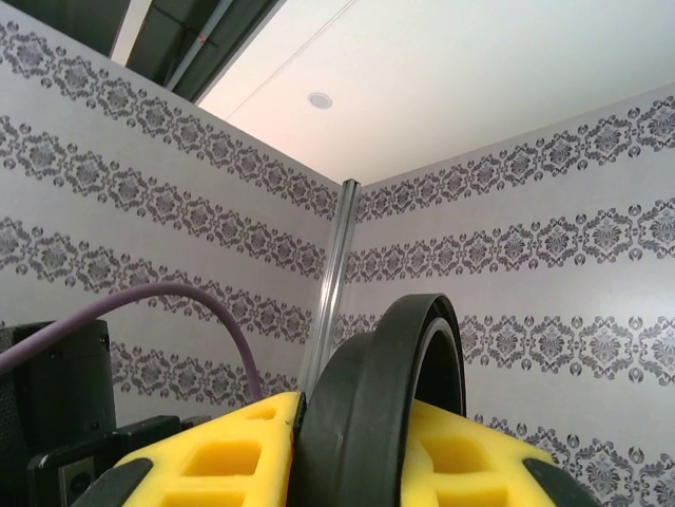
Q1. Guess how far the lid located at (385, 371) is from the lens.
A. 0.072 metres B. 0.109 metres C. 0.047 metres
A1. A

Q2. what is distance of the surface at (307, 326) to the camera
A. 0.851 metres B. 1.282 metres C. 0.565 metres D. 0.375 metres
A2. A

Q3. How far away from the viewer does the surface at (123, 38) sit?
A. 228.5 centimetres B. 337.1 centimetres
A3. A

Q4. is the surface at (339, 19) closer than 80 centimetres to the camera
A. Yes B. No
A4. B

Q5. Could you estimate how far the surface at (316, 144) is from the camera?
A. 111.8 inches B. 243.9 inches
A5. A

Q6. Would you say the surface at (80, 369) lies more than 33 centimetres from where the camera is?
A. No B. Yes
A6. A

